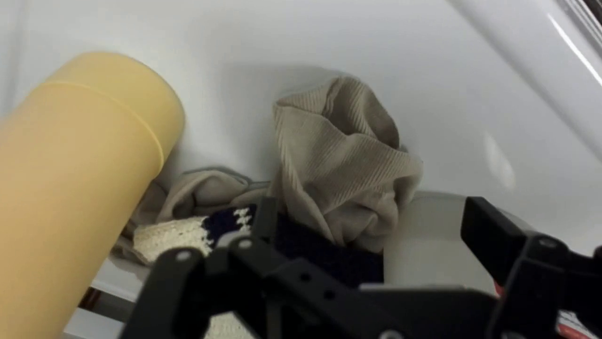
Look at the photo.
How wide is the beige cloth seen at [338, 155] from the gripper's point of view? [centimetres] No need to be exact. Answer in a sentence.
The beige cloth seen at [338, 155] is approximately 11 cm in width.
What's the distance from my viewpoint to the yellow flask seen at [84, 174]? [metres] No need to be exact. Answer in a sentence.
Seen from the camera, the yellow flask seen at [84, 174] lies at a depth of 0.20 m.
